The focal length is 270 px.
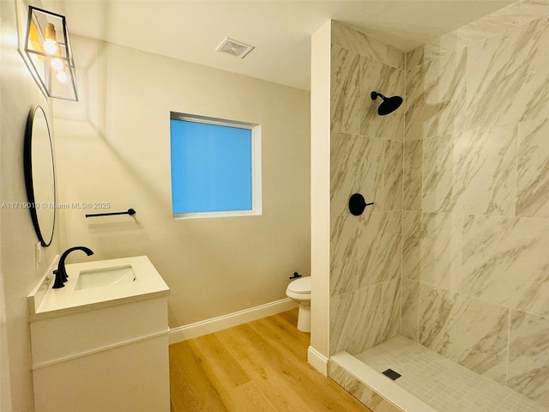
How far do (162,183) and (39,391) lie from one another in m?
1.49

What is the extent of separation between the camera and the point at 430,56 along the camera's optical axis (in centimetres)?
209

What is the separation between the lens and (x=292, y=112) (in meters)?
2.92

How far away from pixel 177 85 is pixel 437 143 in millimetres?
2180

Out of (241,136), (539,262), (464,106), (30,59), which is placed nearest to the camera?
(30,59)

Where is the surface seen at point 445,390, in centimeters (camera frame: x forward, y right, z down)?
(172, 110, 119)

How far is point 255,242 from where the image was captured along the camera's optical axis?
9.05 feet

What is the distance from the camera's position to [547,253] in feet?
5.12

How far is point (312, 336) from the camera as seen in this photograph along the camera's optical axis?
208cm

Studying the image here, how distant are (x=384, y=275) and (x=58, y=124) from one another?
8.91 feet

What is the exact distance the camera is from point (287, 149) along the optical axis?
9.53 ft

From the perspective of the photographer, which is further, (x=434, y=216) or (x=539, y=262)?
(x=434, y=216)

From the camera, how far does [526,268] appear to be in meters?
1.64

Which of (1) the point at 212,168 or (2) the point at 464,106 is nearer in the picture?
(2) the point at 464,106

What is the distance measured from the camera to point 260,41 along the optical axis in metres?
2.05

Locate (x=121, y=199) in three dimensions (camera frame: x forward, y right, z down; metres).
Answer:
(2.12, -1.22, -0.05)

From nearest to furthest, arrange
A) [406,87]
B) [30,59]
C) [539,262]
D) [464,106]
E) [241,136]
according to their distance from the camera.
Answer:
[30,59] → [539,262] → [464,106] → [406,87] → [241,136]

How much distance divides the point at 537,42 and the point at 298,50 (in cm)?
152

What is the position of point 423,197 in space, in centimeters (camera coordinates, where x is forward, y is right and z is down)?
(218, 121, -7)

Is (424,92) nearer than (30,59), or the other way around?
(30,59)

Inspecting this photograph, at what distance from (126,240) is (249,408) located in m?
1.50

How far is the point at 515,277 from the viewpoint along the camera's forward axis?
5.53 feet

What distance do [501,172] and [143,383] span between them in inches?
97.3
